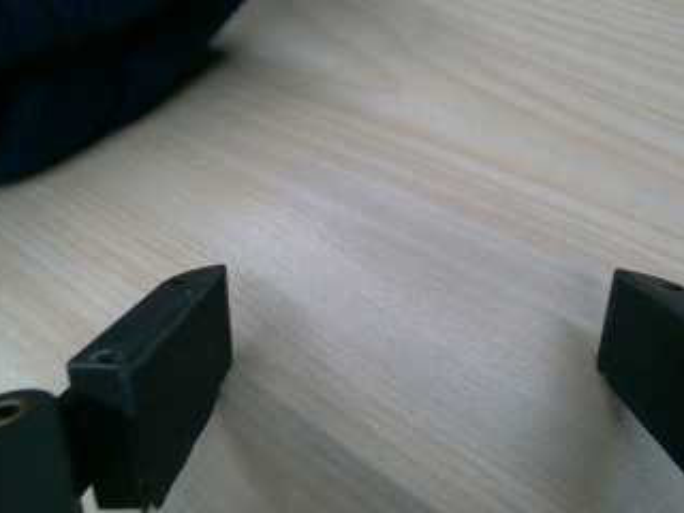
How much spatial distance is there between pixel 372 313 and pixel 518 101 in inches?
3.24

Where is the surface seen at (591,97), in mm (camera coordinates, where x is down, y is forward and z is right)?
(-49, 139, 77)

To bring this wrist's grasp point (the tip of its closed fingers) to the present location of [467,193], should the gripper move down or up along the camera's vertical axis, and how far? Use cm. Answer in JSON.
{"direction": "up", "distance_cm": 2.4}

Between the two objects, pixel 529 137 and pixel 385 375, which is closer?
pixel 385 375

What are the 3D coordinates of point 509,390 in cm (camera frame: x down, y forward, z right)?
(2.9, 10.0, 3.7)

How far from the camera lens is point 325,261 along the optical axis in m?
0.117

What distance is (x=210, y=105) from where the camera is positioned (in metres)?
0.144

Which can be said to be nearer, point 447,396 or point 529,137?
point 447,396

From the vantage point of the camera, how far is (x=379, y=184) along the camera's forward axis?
0.127 m

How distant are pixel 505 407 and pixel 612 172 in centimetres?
7.4

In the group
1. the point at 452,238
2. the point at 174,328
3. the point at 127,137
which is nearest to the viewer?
the point at 174,328

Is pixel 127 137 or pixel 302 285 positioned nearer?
pixel 302 285

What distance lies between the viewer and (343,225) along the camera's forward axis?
122 mm

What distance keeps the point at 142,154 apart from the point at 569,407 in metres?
0.129

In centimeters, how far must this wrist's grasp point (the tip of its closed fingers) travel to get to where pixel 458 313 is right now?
1.4

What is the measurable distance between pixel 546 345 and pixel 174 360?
8.0cm

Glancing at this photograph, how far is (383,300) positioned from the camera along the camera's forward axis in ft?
0.365

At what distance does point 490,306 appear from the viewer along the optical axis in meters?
0.109

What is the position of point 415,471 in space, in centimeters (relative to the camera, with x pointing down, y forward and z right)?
(4.4, 9.4, 1.5)

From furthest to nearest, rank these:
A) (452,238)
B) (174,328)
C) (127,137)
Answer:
(127,137), (452,238), (174,328)

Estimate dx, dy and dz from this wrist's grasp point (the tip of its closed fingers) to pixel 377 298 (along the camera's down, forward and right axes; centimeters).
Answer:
(0.4, 0.0, -0.7)

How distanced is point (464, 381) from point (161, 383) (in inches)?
2.53

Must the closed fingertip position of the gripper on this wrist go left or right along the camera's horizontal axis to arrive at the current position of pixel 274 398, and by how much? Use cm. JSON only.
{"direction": "left", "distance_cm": 3.0}

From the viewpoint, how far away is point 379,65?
0.489 feet

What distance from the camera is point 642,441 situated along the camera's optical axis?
0.307ft

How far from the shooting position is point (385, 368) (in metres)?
0.104
